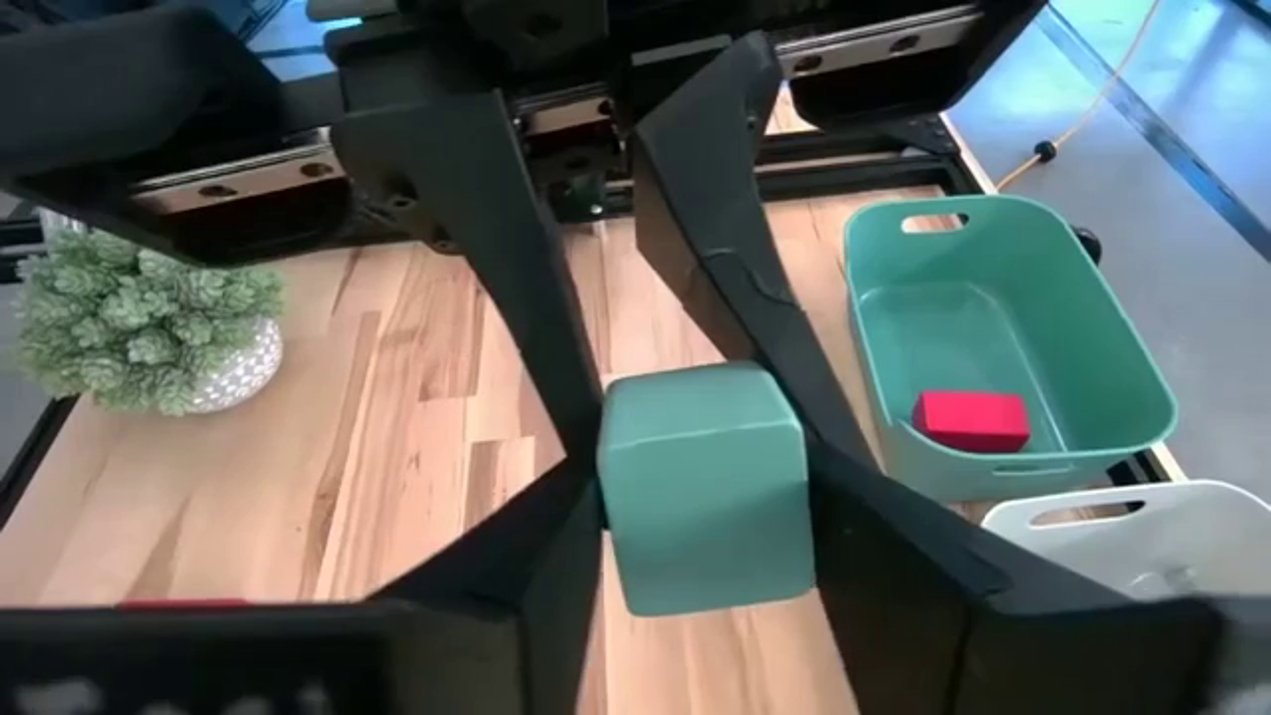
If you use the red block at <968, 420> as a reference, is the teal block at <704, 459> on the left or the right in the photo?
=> left
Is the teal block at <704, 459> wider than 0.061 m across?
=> no
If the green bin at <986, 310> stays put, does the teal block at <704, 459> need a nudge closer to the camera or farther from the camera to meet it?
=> farther
